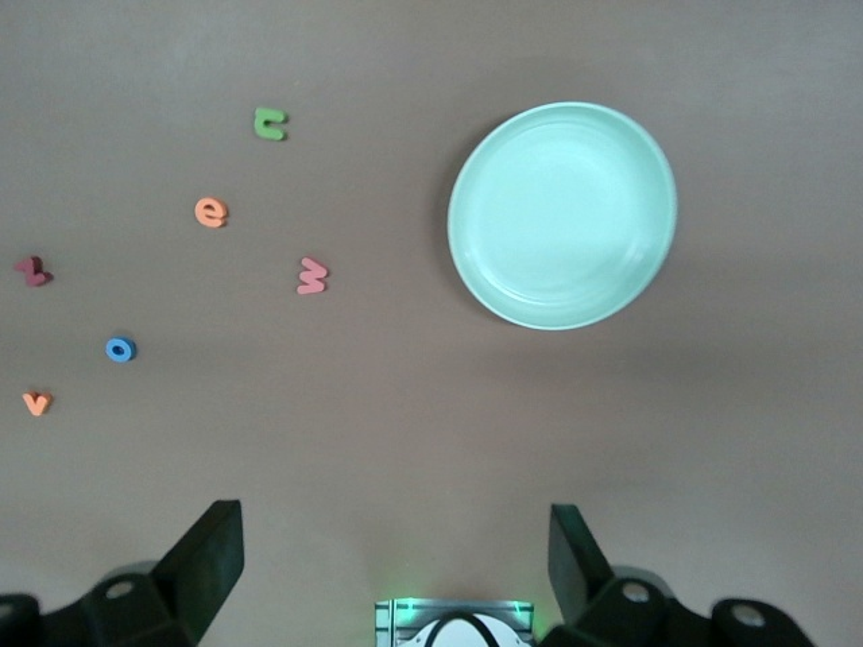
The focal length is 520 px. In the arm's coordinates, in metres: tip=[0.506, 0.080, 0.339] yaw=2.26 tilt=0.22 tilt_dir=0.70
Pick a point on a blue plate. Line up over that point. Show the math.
Blue plate: pixel (564, 198)
Spot straight below the gripper: (417, 268)
Gap right in the image: about 0.132 m
Gap up in the image: about 0.063 m
Image right, in the arm's axes = (cos(yaw), sin(yaw)) = (cos(2.26), sin(2.26)) = (-0.636, 0.772)
Image up, in the arm's axes = (-sin(yaw), cos(yaw)) = (-0.772, -0.636)
Move = gap right * image right + gap up * image up = 0.132 * (-0.636, 0.772) + 0.063 * (-0.772, -0.636) = (-0.133, 0.062) m
New position = tip + move = (0.506, 0.080) + (-0.133, 0.062) = (0.373, 0.142) m
Distance to move = sqrt((-0.133)^2 + 0.062^2) = 0.147 m
Lined up before the move (within 0.02 m)? 0.147 >= 0.02, so no
